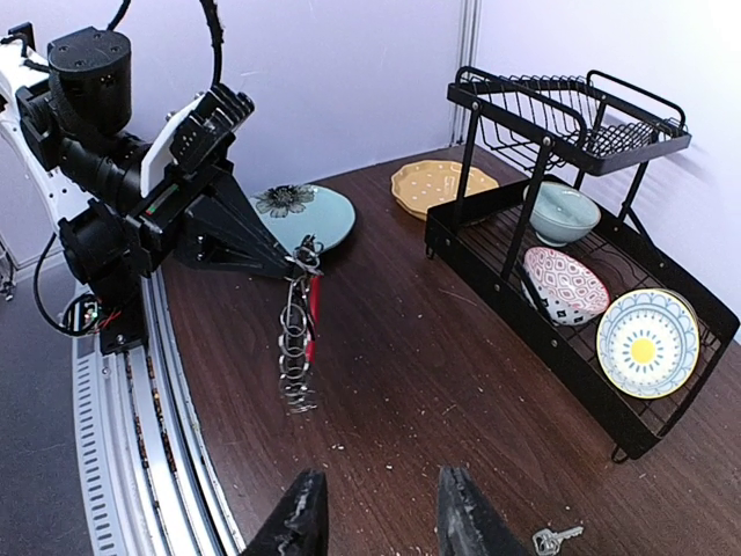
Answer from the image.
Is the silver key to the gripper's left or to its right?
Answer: right
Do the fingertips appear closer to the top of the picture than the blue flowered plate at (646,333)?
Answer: no
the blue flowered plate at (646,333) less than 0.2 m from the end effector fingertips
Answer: no
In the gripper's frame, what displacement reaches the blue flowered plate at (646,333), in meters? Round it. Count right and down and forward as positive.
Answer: 0.32, 0.13, 0.27
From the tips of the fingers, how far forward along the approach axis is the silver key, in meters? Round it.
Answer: 0.10
